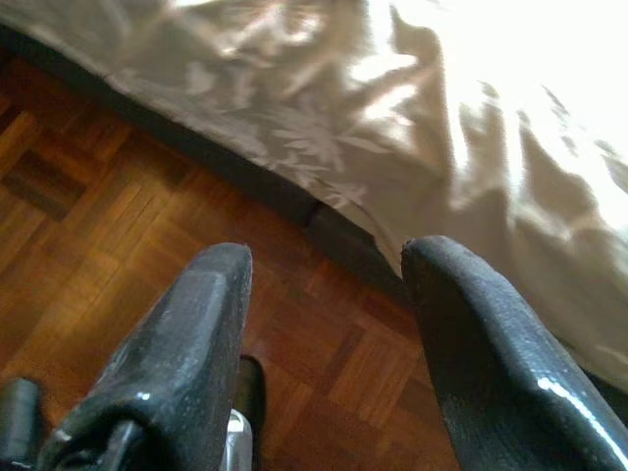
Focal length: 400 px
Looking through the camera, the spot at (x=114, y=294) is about 706 mm away.
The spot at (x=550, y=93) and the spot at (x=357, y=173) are 160 mm apart.
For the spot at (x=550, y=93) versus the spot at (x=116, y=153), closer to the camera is the spot at (x=550, y=93).
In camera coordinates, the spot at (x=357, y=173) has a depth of 362 mm.
